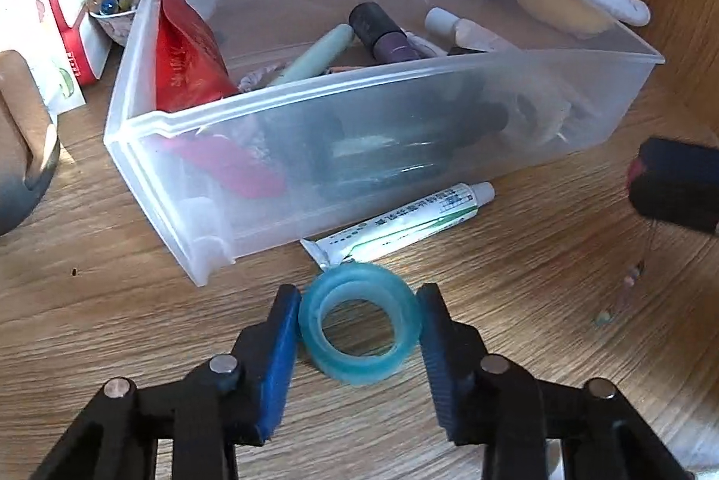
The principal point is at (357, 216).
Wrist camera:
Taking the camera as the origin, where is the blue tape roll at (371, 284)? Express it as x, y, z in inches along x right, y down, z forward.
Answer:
(0.2, 1.1, 4.7)
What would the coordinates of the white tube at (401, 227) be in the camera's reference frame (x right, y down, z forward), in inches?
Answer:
(0.6, 0.4, 5.5)
